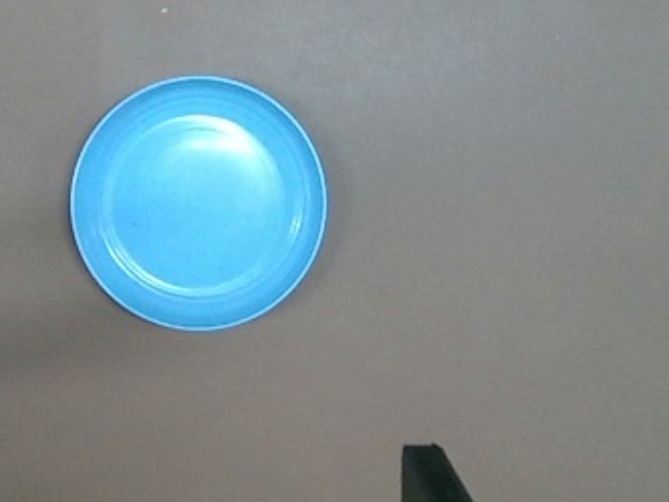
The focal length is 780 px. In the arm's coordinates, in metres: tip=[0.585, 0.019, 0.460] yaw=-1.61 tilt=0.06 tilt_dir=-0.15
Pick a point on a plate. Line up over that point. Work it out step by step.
Plate: pixel (200, 188)
Where the gripper would land: (202, 218)
Offset right in the picture ~ -0.001 m
Offset up in the picture ~ 0.023 m
Picture right, in the arm's axes = (cos(yaw), sin(yaw)) = (cos(-1.61), sin(-1.61)) = (-0.039, -0.999)
Picture up, in the arm's axes = (-sin(yaw), cos(yaw)) = (0.999, -0.039)
Move = offset right * picture right + offset up * picture up = -0.001 * (-0.039, -0.999) + 0.023 * (0.999, -0.039) = (0.023, 0.000) m
Target = tip + move = (0.585, 0.019) + (0.023, 0.000) = (0.608, 0.019) m
Length of the move = sqrt(0.023**2 + 0.000**2) = 0.023 m
Already lined up (within 0.02 m)? 0.023 >= 0.02, so no
